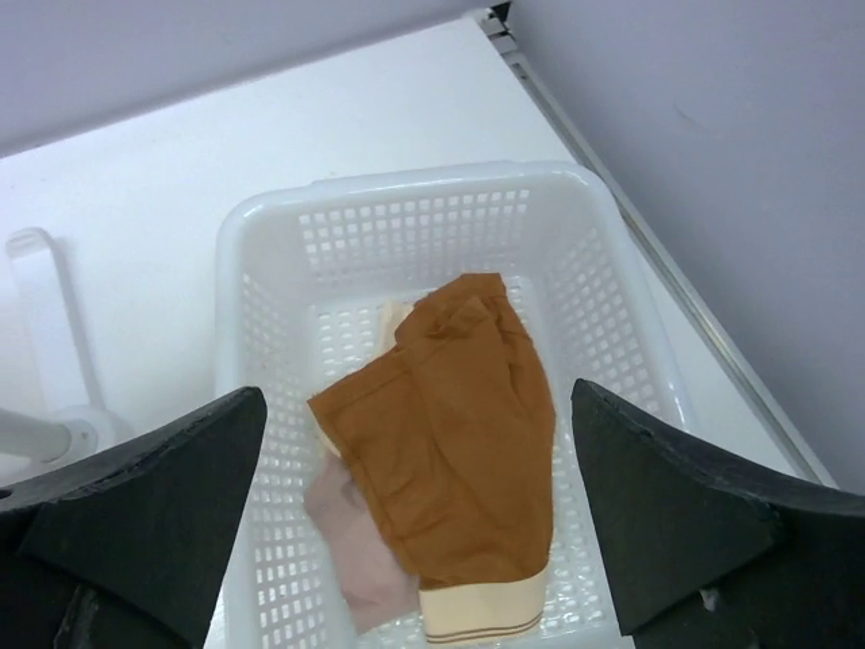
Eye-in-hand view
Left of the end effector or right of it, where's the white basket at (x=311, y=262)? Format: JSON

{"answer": "left"}

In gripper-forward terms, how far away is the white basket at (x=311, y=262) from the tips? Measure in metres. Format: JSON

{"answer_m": 0.208}

